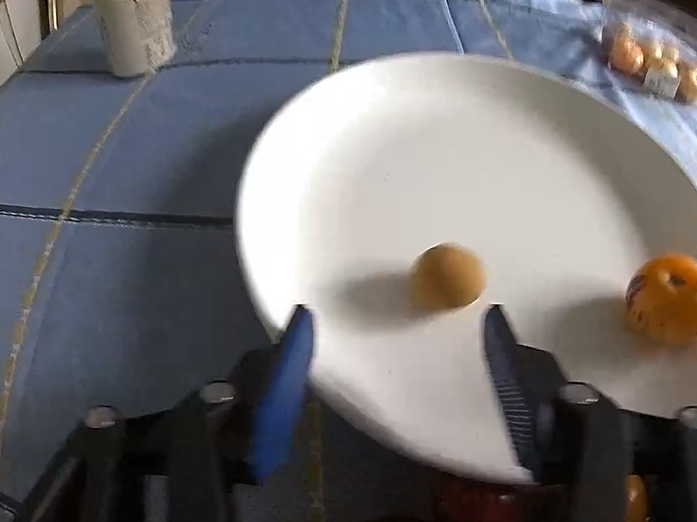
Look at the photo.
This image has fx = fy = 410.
If you stood in front of the camera looking at it, would the white plate located at (x=465, y=156) be on your left?

Yes

Would the horizontal pixel coordinate of the centre be smaller than that of the white plate located at (x=465, y=156)?

Yes

